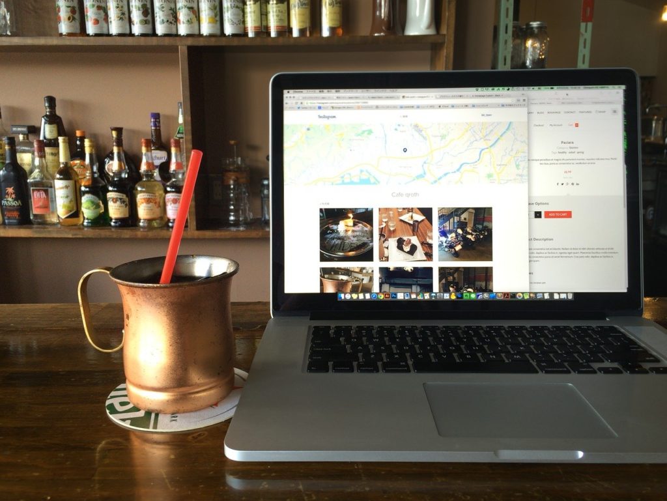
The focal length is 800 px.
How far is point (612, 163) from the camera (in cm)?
130.6
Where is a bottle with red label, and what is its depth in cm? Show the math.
Position in the image: (42, 189)
Opposite edges: (37, 139), (45, 223)
Apparent size = sqrt((45 - 37)**2 + (223 - 139)**2) = 84 px
True size ~ 25.4 cm
Depth = focal length * true size / apparent size = 800 * 25.4 / 84 = 241.9 cm
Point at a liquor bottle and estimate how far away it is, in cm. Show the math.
Position in the image: (120, 189)
Opposite edges: (116, 128), (122, 226)
Apparent size = sqrt((122 - 116)**2 + (226 - 128)**2) = 98 px
True size ~ 29.5 cm
Depth = focal length * true size / apparent size = 800 * 29.5 / 98 = 240.8 cm
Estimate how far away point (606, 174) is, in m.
1.31
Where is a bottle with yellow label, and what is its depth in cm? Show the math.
Position in the image: (67, 189)
Opposite edges: (62, 136), (71, 225)
Apparent size = sqrt((71 - 62)**2 + (225 - 136)**2) = 89 px
True size ~ 26.7 cm
Depth = focal length * true size / apparent size = 800 * 26.7 / 89 = 240.0 cm
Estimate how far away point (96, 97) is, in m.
2.52
